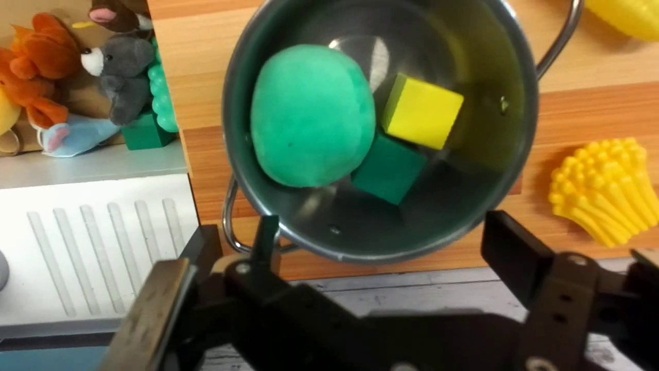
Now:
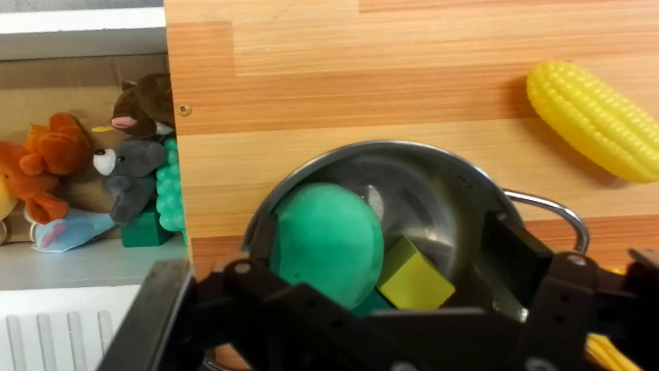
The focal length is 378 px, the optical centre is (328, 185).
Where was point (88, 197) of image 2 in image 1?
[88, 103]
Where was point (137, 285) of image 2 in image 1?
[138, 178]
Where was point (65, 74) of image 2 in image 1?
out of view
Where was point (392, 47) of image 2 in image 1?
out of view
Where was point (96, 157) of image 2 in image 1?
[83, 57]
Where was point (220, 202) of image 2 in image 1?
[206, 91]
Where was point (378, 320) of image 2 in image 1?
on the gripper
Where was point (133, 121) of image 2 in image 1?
[112, 14]
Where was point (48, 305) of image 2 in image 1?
[61, 200]
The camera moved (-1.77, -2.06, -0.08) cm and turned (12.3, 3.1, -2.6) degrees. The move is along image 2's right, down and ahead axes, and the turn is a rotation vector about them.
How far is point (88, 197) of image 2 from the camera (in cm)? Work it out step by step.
Same point in image 1: (88, 103)
Lens distortion: small
Without the rotation = (88, 103) rotated by (-12.3, -3.1, 2.6) degrees = (67, 173)
Disparity in y = 173 - 197 = -24 px
Pixels from centre = 173 - 185 = -12 px
Depth = (focal length * move down - pixels from centre * move ahead) / disparity = (378 * (-2.06) - (-12) * (-0.08)) / (-24) = (-778.68 - 0.96) / (-24) = -779.64 / (-24) = 32.5 cm
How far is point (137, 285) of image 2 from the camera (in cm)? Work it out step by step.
Same point in image 1: (138, 178)
Lens distortion: small
Without the rotation = (138, 178) rotated by (-12.3, -3.1, 2.6) degrees = (107, 252)
Disparity in y = 252 - 285 = -33 px
Pixels from centre = 252 - 185 = 67 px
Depth = (focal length * move down - pixels from centre * move ahead) / disparity = (378 * (-2.06) - 67 * (-0.08)) / (-33) = (-778.68 - (-5.36)) / (-33) = -773.32 / (-33) = 23.4 cm
